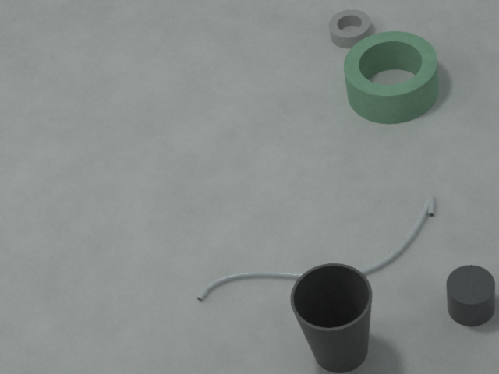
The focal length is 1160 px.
### Camera distance of the cylinder at (471, 295)? (in metres) A rough figure will do. Answer in JSON.
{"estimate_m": 1.2}

### Camera distance of the cup at (332, 308)? (in metres) A rough figure will do. Answer in JSON.
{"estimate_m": 1.2}

### Camera distance of pixel (456, 287)? (in metres) A rough figure will do. Answer in JSON.
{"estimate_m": 1.2}

### Camera distance of pixel (320, 39)? (in metres) A rough figure will do. Answer in JSON.
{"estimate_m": 1.5}

### Camera distance of pixel (362, 83)? (in metres) A rough figure will do. Answer in JSON.
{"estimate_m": 1.4}

### Camera distance of pixel (345, 366)? (in metres) A rough figure will do. Answer in JSON.
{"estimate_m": 1.2}

